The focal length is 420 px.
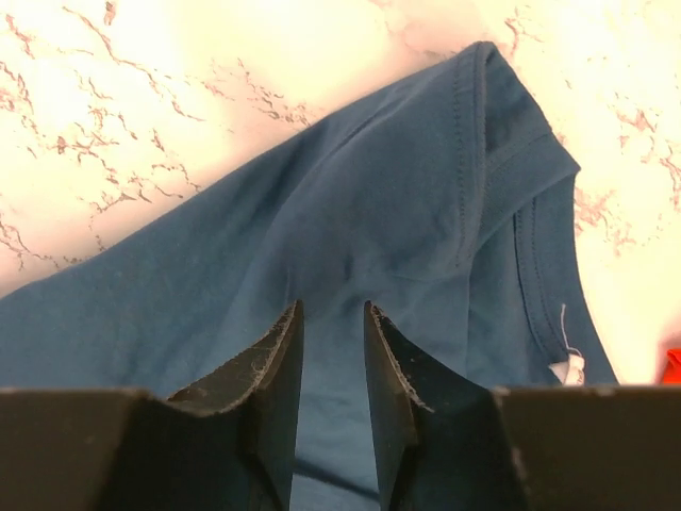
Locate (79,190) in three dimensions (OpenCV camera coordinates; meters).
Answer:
(-0.109, -0.028, 0.173)

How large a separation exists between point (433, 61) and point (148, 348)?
0.544 feet

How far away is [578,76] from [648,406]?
18.0 centimetres

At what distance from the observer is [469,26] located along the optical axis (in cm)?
16.8

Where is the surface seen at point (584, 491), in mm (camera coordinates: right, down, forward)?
(17, 16, 29)

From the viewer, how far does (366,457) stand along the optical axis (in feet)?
0.596

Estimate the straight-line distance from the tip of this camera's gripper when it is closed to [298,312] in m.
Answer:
0.017

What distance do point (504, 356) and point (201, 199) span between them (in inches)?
5.43

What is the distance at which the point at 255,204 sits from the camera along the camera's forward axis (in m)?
0.167

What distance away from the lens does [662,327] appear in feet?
0.604

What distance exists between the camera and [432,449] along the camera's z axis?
4.9cm

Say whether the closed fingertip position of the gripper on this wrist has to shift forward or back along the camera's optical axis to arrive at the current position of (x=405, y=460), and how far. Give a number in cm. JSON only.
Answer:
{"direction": "back", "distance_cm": 9.1}

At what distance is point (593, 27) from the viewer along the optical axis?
16.9cm

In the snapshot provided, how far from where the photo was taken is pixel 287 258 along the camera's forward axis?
0.156m

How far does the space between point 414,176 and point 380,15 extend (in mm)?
72

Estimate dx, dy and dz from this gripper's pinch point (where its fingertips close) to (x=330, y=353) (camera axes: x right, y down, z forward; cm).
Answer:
(-0.1, 1.9, 2.1)

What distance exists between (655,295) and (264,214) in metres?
0.175

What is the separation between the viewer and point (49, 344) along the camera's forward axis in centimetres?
16.2

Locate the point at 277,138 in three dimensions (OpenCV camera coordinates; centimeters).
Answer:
(-2.5, -4.9, 17.2)

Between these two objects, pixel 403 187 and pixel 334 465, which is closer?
pixel 403 187

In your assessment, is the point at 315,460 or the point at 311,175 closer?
the point at 311,175

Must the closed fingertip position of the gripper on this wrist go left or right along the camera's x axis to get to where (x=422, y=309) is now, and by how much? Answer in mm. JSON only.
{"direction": "right", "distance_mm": 36}

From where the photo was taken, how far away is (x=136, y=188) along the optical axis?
17.3cm
